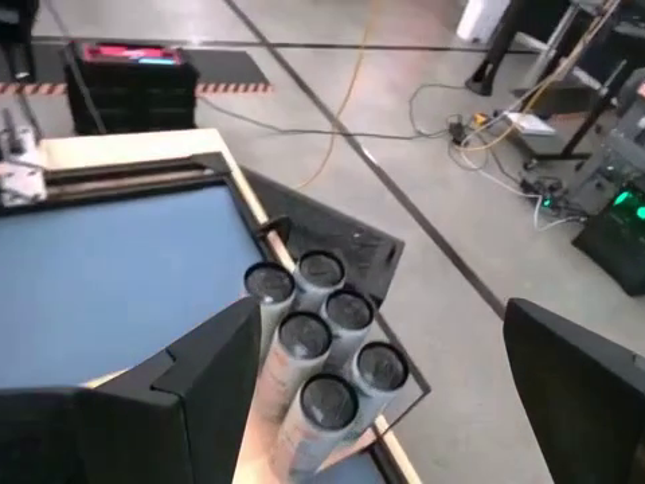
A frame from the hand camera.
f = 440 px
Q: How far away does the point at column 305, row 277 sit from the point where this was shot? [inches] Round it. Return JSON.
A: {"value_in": 18}
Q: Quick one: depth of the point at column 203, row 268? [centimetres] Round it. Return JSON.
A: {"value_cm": 69}
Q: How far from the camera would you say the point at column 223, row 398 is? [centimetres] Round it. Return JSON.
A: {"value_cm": 8}
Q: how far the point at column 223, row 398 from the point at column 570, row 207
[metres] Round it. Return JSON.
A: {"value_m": 3.19}
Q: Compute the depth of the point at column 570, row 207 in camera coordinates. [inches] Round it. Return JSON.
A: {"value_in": 110}
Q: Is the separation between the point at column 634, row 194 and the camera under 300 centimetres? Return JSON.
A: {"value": true}
